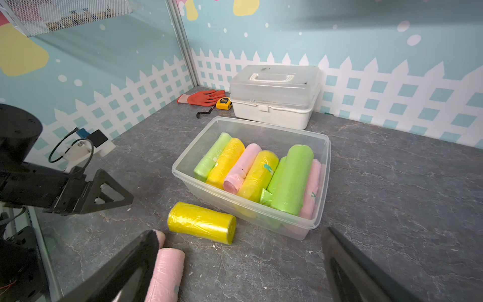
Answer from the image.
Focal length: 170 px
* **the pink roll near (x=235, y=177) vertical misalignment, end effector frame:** Down 12.9 cm.
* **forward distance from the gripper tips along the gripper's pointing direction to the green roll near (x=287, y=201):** 14.7 cm.
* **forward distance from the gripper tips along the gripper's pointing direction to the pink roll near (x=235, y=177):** 23.2 cm.
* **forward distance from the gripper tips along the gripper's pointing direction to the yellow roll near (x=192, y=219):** 16.8 cm.
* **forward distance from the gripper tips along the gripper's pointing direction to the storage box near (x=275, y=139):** 33.2 cm.
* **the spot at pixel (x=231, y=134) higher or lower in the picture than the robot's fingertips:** Higher.
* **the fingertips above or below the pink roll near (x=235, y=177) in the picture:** Below.
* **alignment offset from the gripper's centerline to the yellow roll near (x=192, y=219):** Left 9.0 cm, down 17.3 cm.
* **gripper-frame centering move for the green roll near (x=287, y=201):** Right 7.9 cm, down 11.0 cm.
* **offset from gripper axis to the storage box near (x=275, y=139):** Right 9.3 cm, down 8.9 cm.
